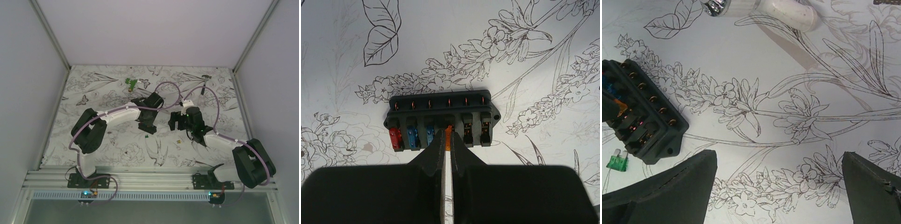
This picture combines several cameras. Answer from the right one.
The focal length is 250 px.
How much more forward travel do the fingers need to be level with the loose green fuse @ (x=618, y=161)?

41 mm.

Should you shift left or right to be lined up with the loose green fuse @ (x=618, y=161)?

Left.

